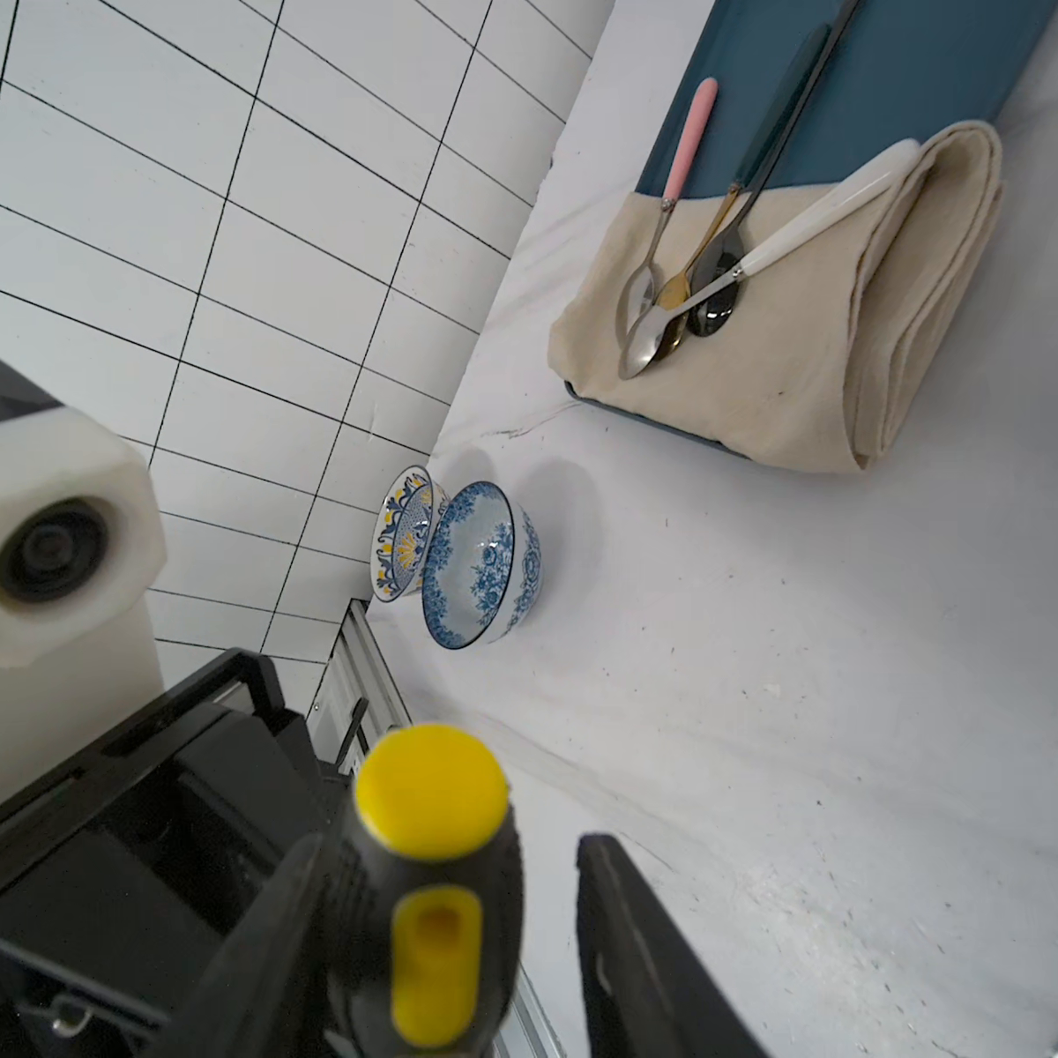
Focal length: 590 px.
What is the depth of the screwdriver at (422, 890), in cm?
7.6
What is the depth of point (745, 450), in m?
0.301
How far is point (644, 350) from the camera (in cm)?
39.1
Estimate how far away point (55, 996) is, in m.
0.095
